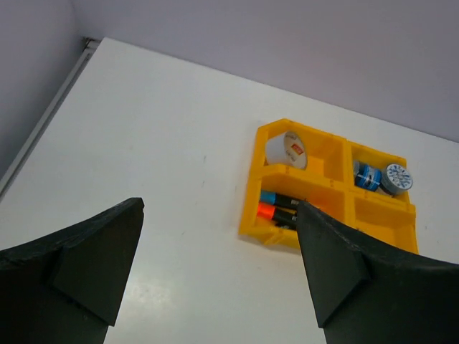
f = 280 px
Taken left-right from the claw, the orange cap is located 0.07 m right.
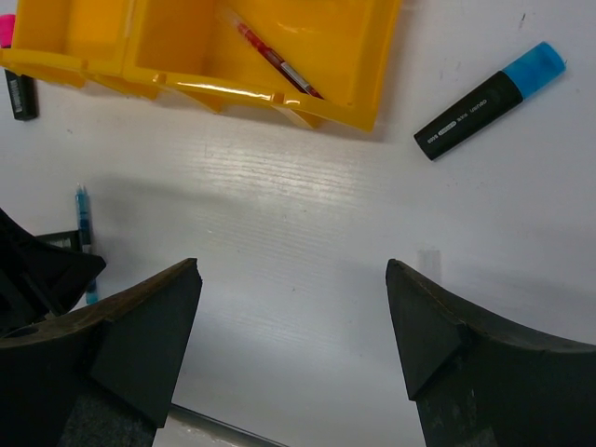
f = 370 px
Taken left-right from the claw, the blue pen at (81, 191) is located 0.22 m left.
